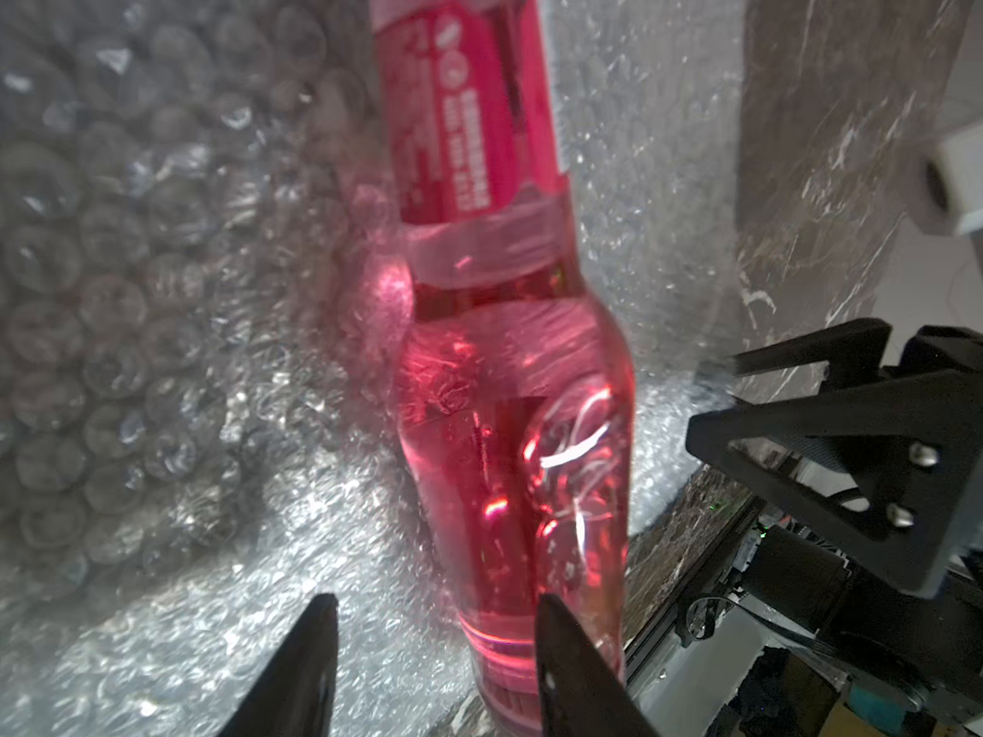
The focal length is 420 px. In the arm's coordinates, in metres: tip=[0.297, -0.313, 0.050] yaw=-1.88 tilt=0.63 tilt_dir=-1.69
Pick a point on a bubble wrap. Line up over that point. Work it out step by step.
Bubble wrap: at (121, 277)
Spot straight below the gripper: (360, 525)
Error right in the picture: about -0.041 m
Error up in the picture: about 0.071 m
Picture right, in the arm's axes = (cos(yaw), sin(yaw)) = (cos(-1.88), sin(-1.88)) = (-0.304, -0.953)
Picture up, in the arm's axes = (-sin(yaw), cos(yaw)) = (0.953, -0.304)
Move = error right * picture right + error up * picture up = -0.041 * (-0.304, -0.953) + 0.071 * (0.953, -0.304) = (0.080, 0.017) m
New position = tip + move = (0.297, -0.313) + (0.080, 0.017) = (0.377, -0.296) m
Distance to move = sqrt(0.080^2 + 0.017^2) = 0.082 m
Lined up to begin with (within 0.02 m)? 0.082 >= 0.02, so no
